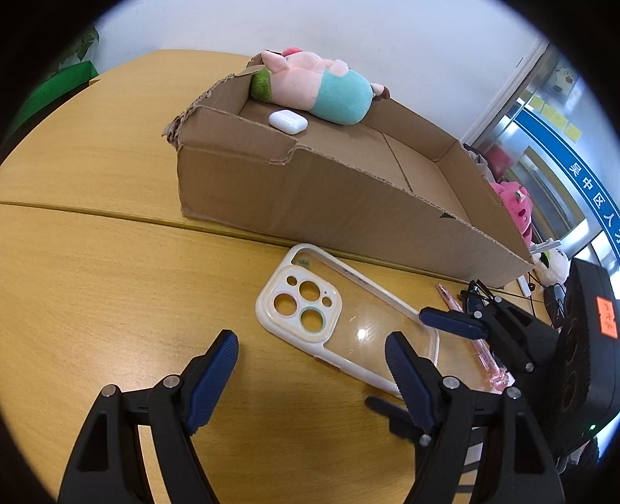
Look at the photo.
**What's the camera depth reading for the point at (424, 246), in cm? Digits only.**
18.3

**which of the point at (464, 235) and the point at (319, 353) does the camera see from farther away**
point at (464, 235)

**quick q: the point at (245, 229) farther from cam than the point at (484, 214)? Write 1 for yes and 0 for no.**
0

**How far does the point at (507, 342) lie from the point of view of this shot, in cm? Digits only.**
12.2

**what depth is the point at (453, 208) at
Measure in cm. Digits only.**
36.8

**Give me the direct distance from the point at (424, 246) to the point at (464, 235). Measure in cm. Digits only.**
3.7

